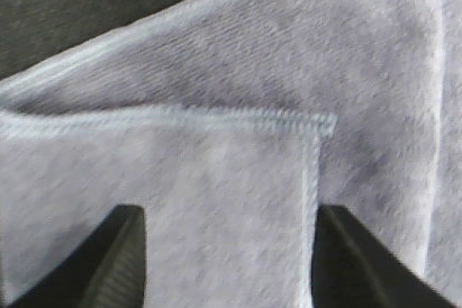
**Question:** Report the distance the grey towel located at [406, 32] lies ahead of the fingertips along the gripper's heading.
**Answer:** Projected onto the approach axis, the distance from the fingertips to the grey towel located at [406, 32] comes to 2.3 inches.

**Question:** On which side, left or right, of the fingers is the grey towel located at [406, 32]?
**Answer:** From the hand's current position, the grey towel located at [406, 32] is to the right.

